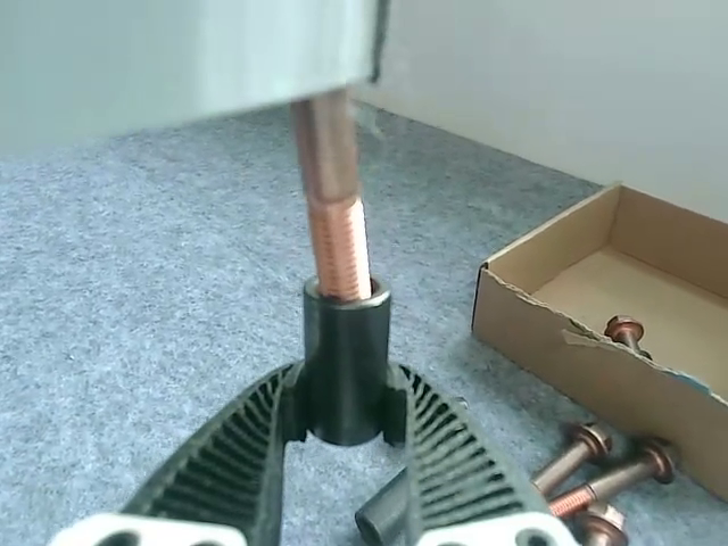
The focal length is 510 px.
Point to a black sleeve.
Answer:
(345, 340)

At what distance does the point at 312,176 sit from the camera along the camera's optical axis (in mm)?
90

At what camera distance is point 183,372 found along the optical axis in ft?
0.922

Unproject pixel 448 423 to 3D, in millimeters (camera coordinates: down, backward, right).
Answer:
(29, -100, 14)

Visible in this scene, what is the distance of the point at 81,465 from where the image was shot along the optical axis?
0.234 m

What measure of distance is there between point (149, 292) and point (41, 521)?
0.155 m

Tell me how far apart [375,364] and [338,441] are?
0.067 ft

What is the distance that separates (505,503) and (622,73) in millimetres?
440

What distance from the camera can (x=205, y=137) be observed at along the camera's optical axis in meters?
0.562

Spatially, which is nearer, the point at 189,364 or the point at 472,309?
the point at 189,364

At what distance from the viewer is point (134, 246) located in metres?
0.383

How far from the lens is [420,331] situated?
31.1cm

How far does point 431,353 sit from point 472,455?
0.206 meters

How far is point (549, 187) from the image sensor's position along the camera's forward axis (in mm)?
473

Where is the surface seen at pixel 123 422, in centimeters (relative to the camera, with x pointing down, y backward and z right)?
(7.3, -25.4, -12.5)

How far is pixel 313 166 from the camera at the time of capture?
0.088m

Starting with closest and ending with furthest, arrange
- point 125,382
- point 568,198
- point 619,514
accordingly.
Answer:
point 619,514 → point 125,382 → point 568,198

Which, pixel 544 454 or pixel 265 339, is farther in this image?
pixel 265 339
